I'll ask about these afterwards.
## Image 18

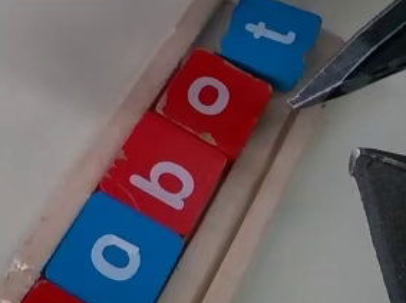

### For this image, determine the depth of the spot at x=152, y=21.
roughly 20.1 cm

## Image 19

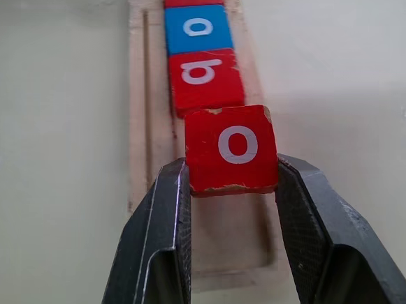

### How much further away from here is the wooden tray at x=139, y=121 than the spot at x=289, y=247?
roughly 3.5 cm

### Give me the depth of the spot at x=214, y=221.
roughly 10.3 cm

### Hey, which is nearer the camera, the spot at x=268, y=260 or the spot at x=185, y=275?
the spot at x=185, y=275

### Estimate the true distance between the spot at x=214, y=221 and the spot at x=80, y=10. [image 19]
roughly 13.5 cm

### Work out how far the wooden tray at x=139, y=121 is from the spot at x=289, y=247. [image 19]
roughly 7.5 cm

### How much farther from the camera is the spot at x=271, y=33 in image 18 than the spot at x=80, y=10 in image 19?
5.5 cm

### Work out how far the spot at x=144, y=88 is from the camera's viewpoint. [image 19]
roughly 12.2 cm

